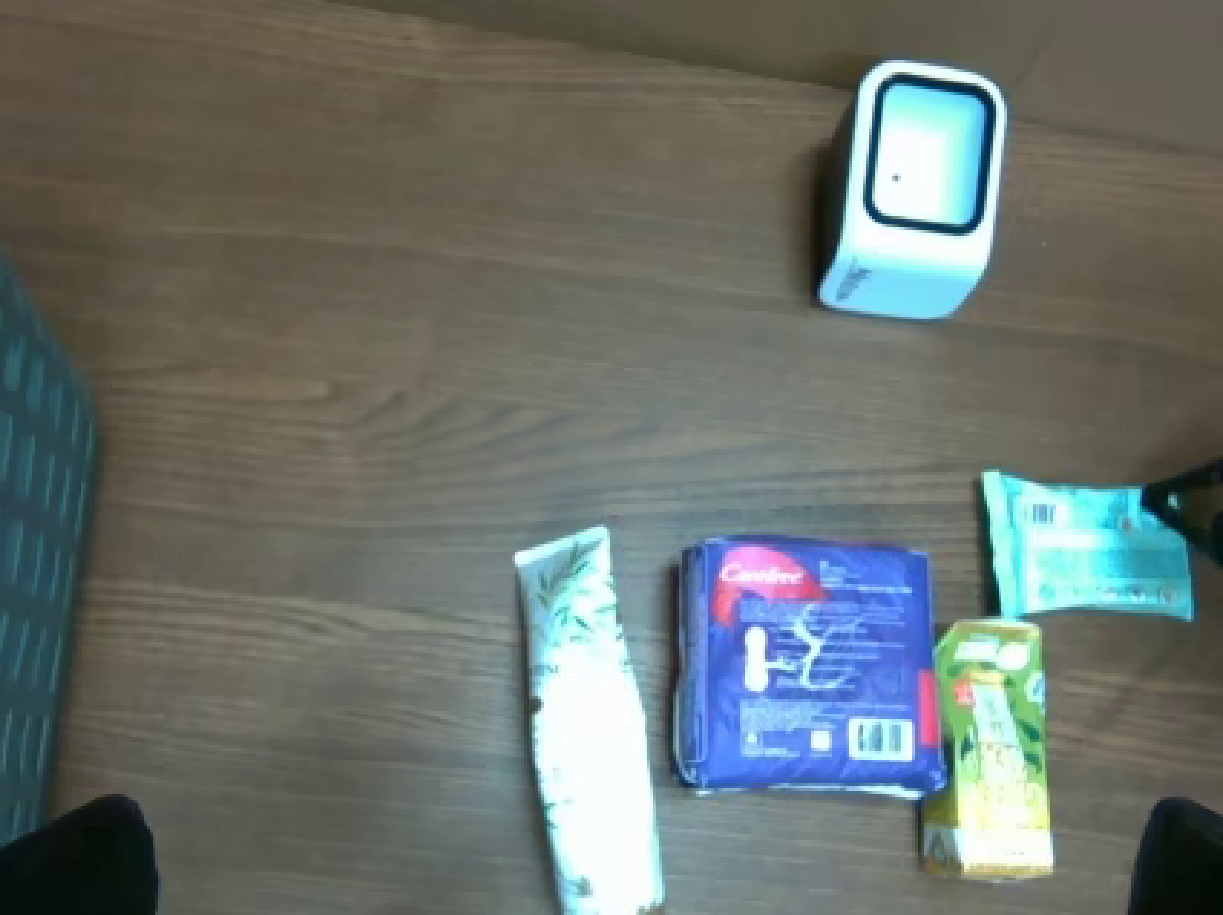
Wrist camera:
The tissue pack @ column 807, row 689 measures 12.6 cm across.
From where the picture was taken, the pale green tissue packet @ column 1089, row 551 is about 55.6 cm away.
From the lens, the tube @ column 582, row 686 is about 44.8 cm away.
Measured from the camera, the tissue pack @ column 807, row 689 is 45.7 cm away.
